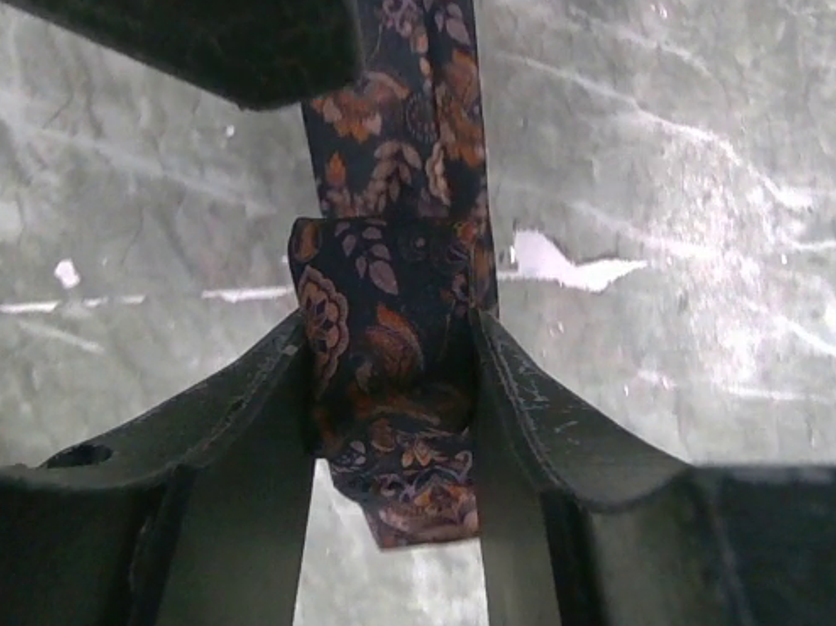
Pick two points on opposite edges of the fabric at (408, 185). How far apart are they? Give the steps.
Real size ≈ 4.1 cm
Edge pixels: (319, 192), (484, 180)
Apparent size = √((484 − 319)² + (192 − 180)²) = 165 px
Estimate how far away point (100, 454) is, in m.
0.074
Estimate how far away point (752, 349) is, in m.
0.195
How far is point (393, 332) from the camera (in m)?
0.123
